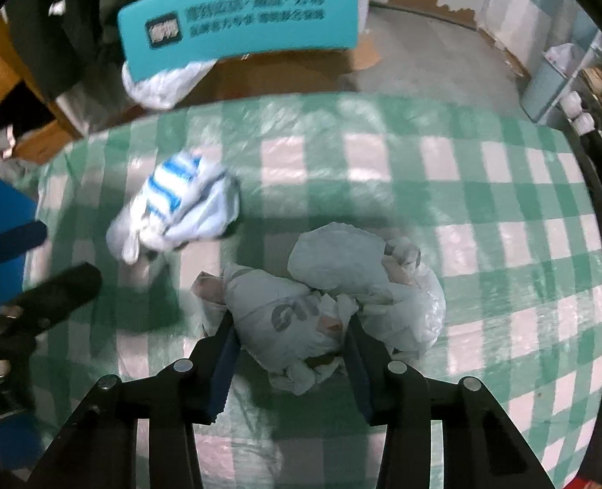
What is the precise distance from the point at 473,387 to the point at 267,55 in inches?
16.48

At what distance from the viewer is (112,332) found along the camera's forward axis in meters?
0.149

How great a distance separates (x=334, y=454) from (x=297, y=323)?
0.110 meters

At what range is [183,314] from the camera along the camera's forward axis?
15.6cm

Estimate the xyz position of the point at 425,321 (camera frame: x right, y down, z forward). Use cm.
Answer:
(5.7, 3.5, 10.7)

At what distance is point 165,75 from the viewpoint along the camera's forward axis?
0.953 ft

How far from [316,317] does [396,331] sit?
0.037 meters

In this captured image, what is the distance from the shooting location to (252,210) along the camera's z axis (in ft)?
0.563

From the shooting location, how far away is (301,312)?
0.325 feet

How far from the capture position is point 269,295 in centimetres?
10.1

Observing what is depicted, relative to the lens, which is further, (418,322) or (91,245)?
(91,245)

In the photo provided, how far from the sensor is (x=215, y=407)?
0.064 metres

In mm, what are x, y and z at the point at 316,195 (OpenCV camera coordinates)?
(10, -32, 172)

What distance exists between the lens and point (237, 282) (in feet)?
0.353

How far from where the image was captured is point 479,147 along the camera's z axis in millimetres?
169

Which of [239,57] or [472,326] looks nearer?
[472,326]

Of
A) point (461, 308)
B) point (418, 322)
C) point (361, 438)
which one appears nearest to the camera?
point (418, 322)

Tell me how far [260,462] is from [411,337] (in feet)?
0.416

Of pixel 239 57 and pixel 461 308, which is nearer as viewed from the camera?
pixel 461 308

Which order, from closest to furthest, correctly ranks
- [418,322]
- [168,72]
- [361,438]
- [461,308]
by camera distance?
[418,322] < [361,438] < [461,308] < [168,72]

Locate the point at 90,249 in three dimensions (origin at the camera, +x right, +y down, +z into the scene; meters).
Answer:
(-0.172, 0.003, 0.164)

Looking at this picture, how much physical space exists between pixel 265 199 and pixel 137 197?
83 mm

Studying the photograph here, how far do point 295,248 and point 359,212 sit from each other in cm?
7.0
